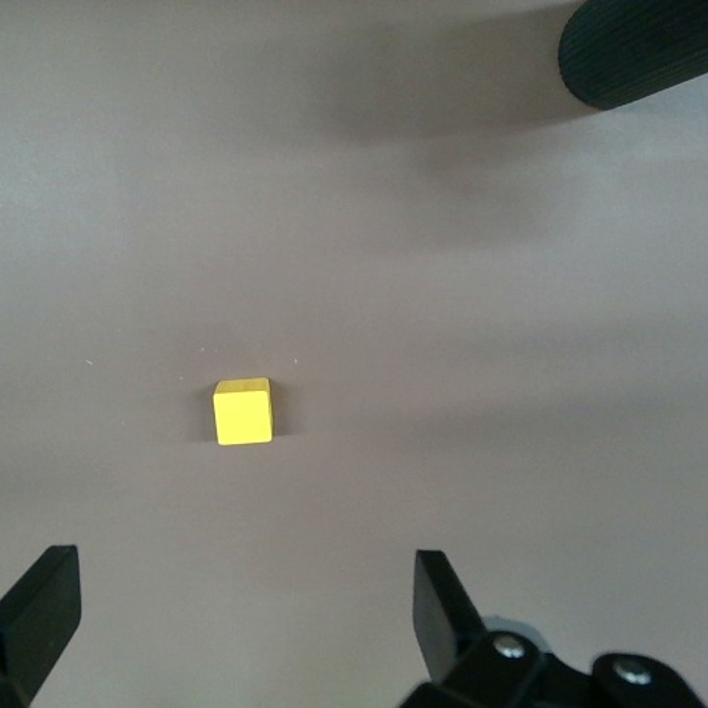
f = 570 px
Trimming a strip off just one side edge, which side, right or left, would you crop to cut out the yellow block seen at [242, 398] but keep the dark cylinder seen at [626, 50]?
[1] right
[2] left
[2]
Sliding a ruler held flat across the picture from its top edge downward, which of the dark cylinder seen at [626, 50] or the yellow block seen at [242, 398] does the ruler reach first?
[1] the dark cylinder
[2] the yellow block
[1]
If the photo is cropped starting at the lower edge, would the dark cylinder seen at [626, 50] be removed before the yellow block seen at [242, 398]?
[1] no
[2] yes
[1]
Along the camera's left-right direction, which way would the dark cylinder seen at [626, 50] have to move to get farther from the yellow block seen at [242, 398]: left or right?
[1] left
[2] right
[2]
